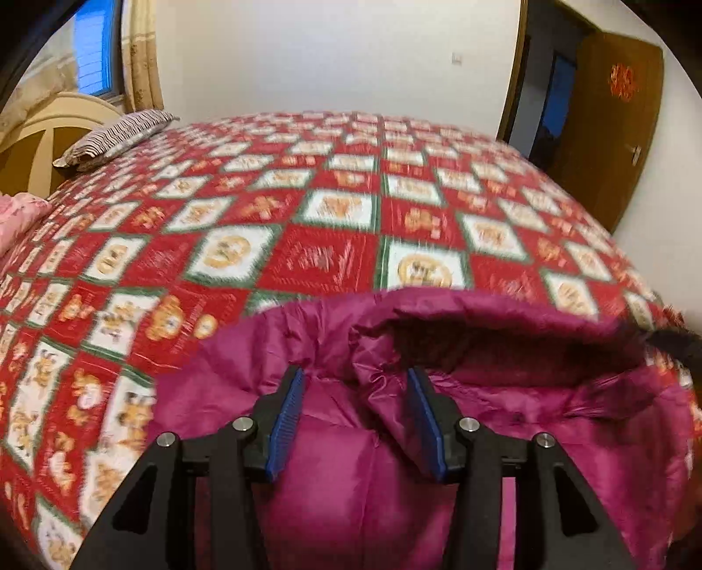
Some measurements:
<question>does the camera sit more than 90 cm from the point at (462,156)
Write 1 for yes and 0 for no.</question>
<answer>0</answer>
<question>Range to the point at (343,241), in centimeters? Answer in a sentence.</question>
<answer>From where the picture was taken, the point at (343,241) is about 23.9 cm away.</answer>
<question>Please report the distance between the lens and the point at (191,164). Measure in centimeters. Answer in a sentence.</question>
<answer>The point at (191,164) appears at a camera distance of 38.8 cm.</answer>
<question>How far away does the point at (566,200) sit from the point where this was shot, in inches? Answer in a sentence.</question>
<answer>Along the camera's viewing axis, the point at (566,200) is 17.1 in out.</answer>
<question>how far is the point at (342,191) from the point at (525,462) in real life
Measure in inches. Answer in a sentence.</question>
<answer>Measured point to point, the point at (525,462) and the point at (342,191) are 12.4 in apart.</answer>
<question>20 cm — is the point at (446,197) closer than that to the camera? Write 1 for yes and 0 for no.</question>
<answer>0</answer>
